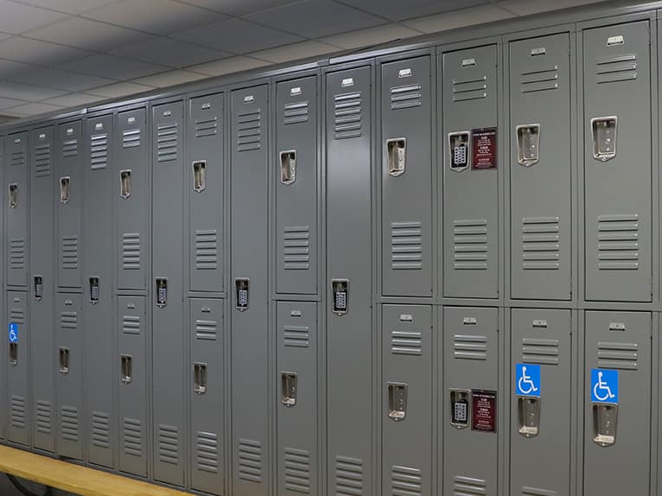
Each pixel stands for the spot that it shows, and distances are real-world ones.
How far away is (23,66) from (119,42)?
41.1 inches

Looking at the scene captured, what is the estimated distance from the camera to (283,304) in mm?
4218

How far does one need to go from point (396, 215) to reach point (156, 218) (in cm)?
168

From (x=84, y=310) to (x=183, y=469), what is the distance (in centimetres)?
130

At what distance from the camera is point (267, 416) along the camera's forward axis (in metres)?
4.27

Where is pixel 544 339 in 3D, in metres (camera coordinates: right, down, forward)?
(0.84, 0.36, 3.33)

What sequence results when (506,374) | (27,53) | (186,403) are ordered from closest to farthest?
(506,374) → (186,403) → (27,53)

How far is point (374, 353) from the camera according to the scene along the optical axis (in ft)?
12.6

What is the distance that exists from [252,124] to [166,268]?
102cm

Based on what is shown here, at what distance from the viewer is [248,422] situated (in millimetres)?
4362

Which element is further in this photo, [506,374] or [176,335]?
[176,335]

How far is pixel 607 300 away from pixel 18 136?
4.33 metres

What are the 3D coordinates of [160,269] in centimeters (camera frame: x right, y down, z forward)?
(-97, 12, 487)

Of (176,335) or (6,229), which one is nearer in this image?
(176,335)

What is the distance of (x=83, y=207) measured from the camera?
5.39m

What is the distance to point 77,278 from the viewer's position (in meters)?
5.44

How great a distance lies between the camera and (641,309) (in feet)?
10.2

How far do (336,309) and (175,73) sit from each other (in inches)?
119

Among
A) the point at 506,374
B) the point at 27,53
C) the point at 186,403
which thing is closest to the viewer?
the point at 506,374

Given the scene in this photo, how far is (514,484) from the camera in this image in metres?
3.39

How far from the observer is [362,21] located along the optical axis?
4931 mm

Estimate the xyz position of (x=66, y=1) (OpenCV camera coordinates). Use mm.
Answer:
(-1393, -1302, 4570)
